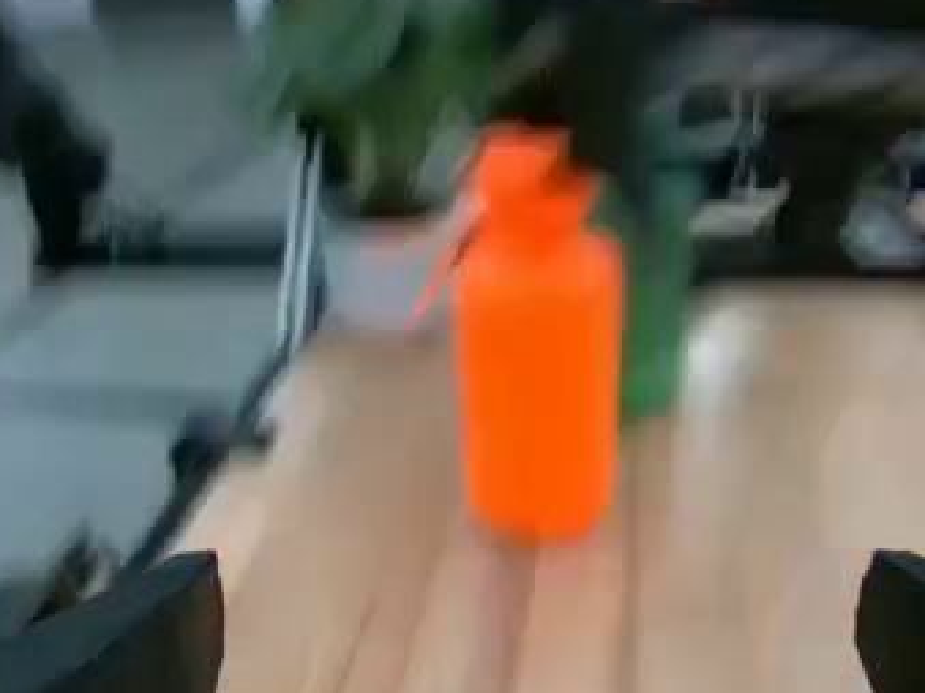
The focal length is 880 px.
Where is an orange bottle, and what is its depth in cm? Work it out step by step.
Location: (536, 334)
Endpoints: (457, 334), (620, 334)
Size in the image = 620 − 457 = 163 px
Actual size ≈ 7.2 cm
Distance = focal length × actual size / size in the image = 880 × 7.2 / 163 = 38.9 cm
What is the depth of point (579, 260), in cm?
36.9
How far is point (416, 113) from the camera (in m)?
0.530
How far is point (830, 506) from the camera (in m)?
0.444
